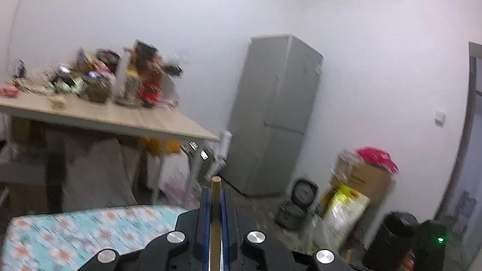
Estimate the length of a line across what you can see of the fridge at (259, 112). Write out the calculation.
Physical size ≈ 84.7 cm
Edges: (233, 105), (307, 125)
Size in pixels = √((307 − 233)² + (125 − 105)²) = 77 px
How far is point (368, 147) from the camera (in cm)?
155.6
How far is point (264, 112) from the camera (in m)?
2.043
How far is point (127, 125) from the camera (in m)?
0.789
